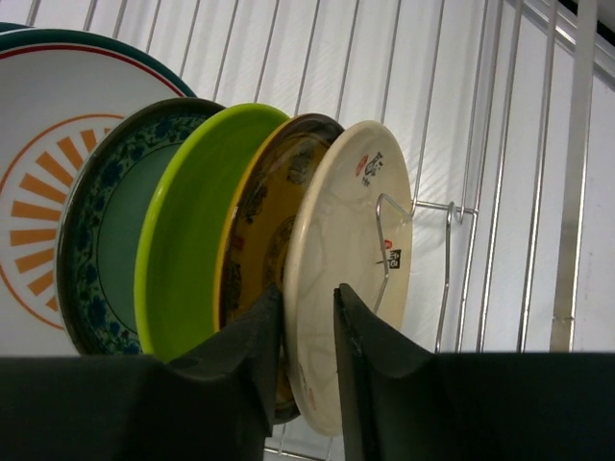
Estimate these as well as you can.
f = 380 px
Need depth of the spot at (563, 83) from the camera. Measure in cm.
27.5 cm, roughly.
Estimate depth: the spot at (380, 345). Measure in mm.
Close to 86 mm.
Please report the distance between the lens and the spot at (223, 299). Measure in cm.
I'd estimate 12.5 cm.
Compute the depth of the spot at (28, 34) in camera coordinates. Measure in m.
The depth is 0.137 m.
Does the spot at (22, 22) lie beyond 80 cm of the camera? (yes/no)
no
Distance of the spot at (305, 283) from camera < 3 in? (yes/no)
no
